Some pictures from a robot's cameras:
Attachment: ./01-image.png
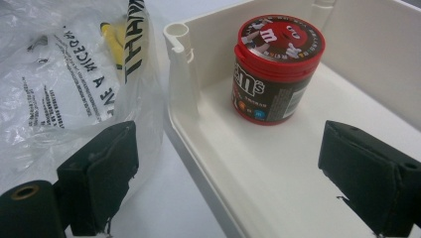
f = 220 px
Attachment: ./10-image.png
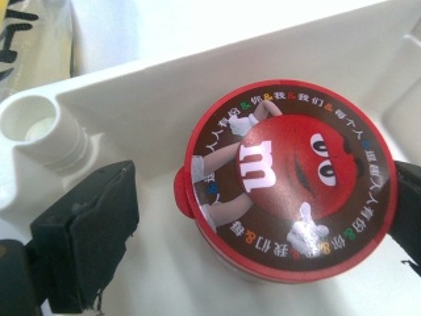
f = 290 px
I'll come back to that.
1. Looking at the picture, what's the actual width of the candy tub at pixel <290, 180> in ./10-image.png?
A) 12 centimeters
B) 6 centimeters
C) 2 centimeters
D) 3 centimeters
B
